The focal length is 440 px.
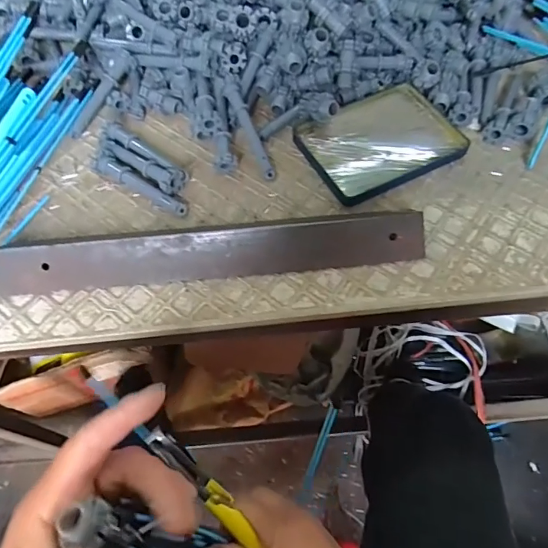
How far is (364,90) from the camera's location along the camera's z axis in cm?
40.7

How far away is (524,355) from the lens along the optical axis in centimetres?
109.5

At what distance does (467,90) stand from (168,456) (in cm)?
41.2

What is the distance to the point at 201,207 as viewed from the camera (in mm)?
360

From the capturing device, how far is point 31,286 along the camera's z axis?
322 millimetres

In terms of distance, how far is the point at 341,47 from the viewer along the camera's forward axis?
388mm

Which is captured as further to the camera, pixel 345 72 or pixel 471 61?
pixel 471 61

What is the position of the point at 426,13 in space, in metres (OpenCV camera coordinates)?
(0.146, -0.250, 0.418)

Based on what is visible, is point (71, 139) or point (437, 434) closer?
point (71, 139)

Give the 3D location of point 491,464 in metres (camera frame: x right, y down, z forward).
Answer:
(0.220, 0.193, 0.442)

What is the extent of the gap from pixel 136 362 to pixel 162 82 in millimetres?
661

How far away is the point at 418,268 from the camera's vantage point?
0.329m

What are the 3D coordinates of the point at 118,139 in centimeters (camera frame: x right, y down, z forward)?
(-14.0, -12.1, 39.2)

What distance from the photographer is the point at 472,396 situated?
0.944 metres

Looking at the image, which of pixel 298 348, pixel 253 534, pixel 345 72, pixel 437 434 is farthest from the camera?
pixel 298 348

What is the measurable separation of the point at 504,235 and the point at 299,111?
204 mm

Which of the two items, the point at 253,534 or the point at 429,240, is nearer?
the point at 253,534

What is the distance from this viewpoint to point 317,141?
39.2cm

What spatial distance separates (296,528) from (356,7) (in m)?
0.431

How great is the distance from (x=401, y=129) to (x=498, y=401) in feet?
3.114

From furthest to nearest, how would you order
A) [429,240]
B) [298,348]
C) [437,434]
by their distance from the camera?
[298,348] → [437,434] → [429,240]

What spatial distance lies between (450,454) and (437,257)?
252mm

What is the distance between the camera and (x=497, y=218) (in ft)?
1.150
